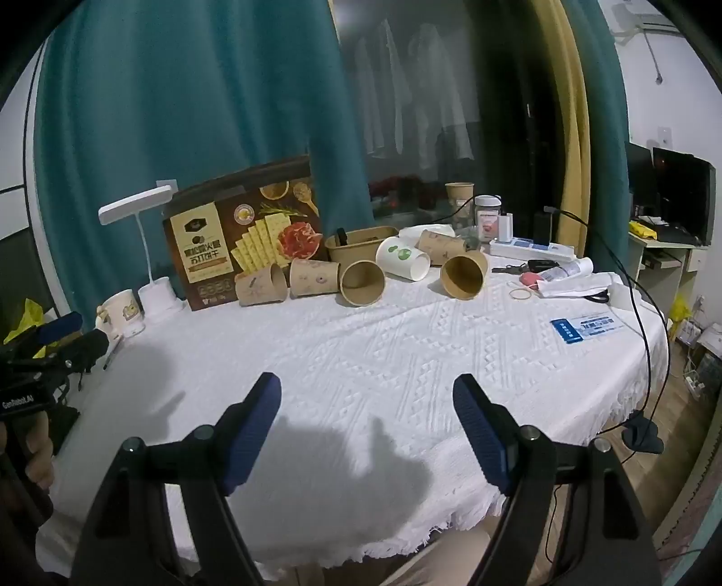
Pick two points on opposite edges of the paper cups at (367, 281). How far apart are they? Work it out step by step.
Actual size ≈ 7.7 cm
Opposite edges: (340, 288), (385, 277)
Size in the image = √((385 - 340)² + (288 - 277)²) = 46 px
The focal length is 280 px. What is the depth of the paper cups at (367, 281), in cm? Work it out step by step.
Distance = focal length × actual size / size in the image = 280 × 7.7 / 46 = 46.9 cm
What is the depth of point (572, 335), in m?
0.285
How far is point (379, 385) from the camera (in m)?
0.288
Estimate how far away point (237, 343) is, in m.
0.400
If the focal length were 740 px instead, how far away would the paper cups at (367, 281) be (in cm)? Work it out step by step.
Distance = focal length × actual size / size in the image = 740 × 7.7 / 46 = 123.9 cm
